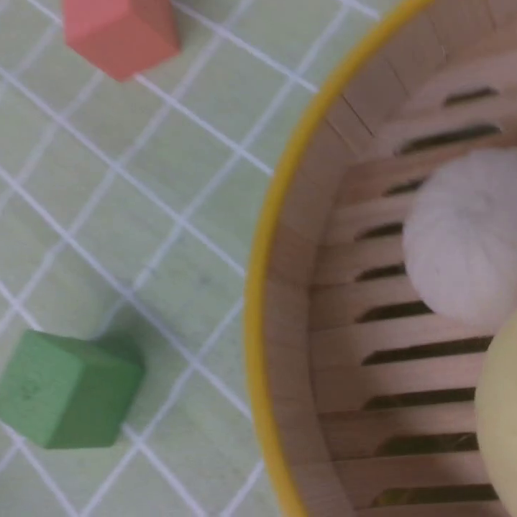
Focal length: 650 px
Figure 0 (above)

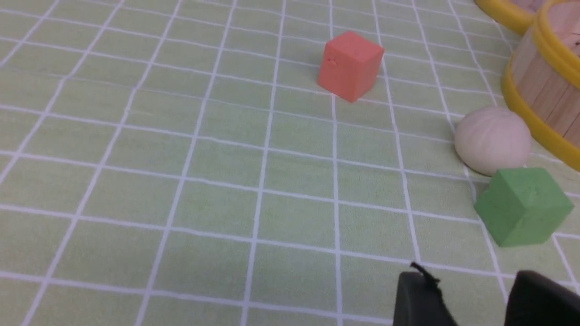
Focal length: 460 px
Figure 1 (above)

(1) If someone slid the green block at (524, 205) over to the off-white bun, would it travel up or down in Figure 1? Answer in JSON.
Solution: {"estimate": "up"}
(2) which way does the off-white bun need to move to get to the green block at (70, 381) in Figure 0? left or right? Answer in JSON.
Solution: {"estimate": "left"}
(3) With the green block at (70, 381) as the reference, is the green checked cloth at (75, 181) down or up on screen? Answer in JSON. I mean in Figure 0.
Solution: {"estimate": "up"}
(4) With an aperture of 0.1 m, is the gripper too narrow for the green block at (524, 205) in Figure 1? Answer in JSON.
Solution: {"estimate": false}
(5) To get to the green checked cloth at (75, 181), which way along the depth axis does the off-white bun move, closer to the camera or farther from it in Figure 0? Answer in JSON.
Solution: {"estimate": "farther"}
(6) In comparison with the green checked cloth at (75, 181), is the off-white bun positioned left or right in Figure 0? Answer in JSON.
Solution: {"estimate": "right"}
